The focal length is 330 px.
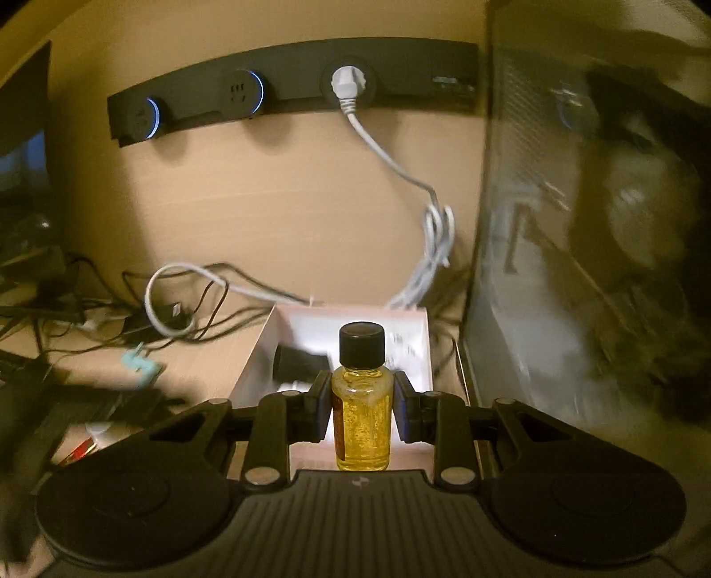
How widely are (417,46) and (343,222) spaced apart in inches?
9.32

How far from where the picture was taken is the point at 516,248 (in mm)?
252

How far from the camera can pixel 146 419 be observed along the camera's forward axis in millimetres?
334

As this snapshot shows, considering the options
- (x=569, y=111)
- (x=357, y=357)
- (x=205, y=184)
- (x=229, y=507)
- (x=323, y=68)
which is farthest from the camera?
(x=205, y=184)

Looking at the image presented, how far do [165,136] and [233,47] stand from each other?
15.6 centimetres

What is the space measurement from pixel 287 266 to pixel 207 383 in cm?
19.5

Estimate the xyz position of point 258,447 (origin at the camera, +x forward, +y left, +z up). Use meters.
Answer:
(0.066, 0.022, -0.032)

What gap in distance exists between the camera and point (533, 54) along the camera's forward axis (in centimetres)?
15.7

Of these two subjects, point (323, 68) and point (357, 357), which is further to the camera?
point (323, 68)

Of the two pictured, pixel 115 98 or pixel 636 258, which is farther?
pixel 115 98

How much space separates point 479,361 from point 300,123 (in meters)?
0.337

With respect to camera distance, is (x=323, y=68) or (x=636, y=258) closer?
(x=636, y=258)

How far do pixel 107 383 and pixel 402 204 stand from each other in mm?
494

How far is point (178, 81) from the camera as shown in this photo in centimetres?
30.1

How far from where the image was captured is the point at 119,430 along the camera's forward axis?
1.030ft

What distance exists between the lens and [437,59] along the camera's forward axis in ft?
0.913

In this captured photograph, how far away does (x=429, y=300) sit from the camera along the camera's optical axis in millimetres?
436

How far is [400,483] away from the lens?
0.055 metres

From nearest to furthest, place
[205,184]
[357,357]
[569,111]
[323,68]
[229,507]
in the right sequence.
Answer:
[229,507] < [357,357] < [569,111] < [323,68] < [205,184]

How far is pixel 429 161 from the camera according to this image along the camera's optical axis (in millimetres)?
364

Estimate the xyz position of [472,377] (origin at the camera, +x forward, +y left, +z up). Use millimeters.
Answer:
(344, -124, -84)

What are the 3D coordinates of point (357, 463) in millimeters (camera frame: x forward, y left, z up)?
(121, 1, -65)

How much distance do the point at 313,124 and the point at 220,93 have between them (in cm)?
11.8
